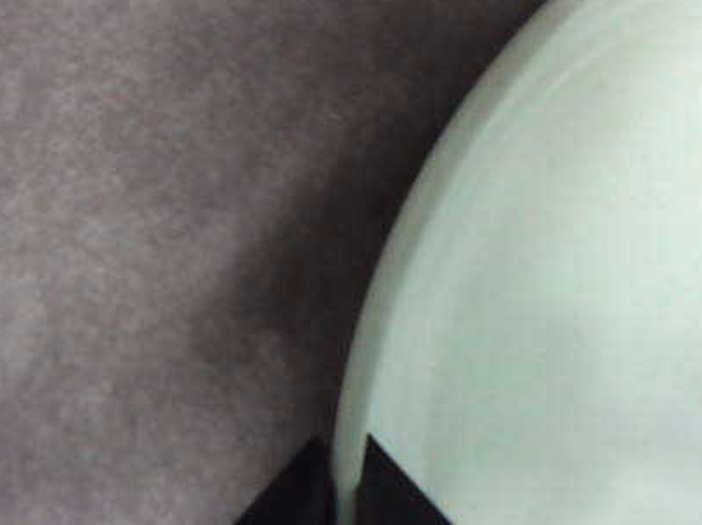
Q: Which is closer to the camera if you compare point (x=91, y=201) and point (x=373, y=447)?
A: In the comparison between point (x=91, y=201) and point (x=373, y=447), the closer to the camera is point (x=373, y=447).
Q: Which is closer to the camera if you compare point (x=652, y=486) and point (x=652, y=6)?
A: In the comparison between point (x=652, y=486) and point (x=652, y=6), the closer to the camera is point (x=652, y=6).
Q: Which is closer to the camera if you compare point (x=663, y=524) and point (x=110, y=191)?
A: In the comparison between point (x=663, y=524) and point (x=110, y=191), the closer to the camera is point (x=110, y=191).
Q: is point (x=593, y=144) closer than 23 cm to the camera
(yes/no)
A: yes
